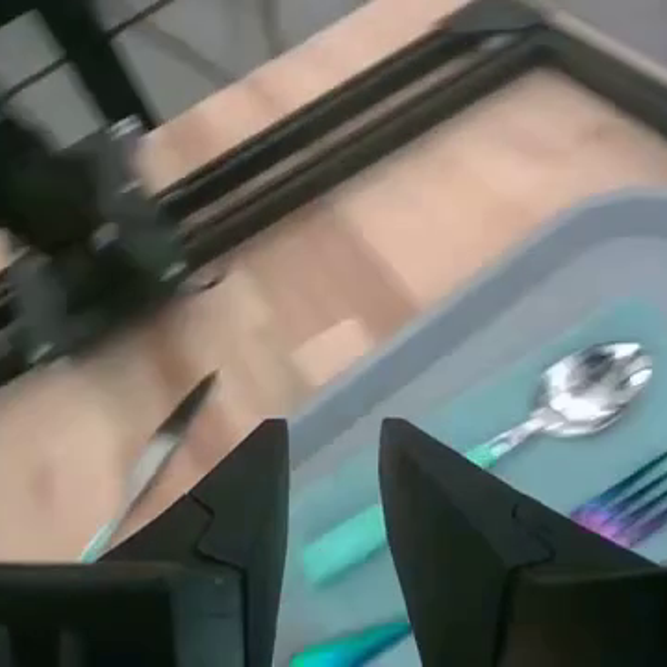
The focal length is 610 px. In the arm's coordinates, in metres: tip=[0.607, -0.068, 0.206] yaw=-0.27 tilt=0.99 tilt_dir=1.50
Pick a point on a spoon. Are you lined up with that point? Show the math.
Spoon: at (569, 401)
Going straight down, the gripper lands at: (434, 630)
Error right in the image ≈ 0.083 m
Error up in the image ≈ 0.102 m
Image right, in the arm's axes = (cos(yaw), sin(yaw)) = (cos(-0.27), sin(-0.27)) = (0.964, -0.267)
Image up, in the arm's axes = (-sin(yaw), cos(yaw)) = (0.267, 0.964)
Move = error right × image right + error up × image up = 0.083 × (0.964, -0.267) + 0.102 × (0.267, 0.964) = (0.107, 0.076) m
New position = tip + move = (0.607, -0.068) + (0.107, 0.076) = (0.714, 0.008) m
Distance to move = √(0.107² + 0.076²) = 0.131 m
Lined up (within 0.02 m)? 0.131 ≥ 0.02, so no
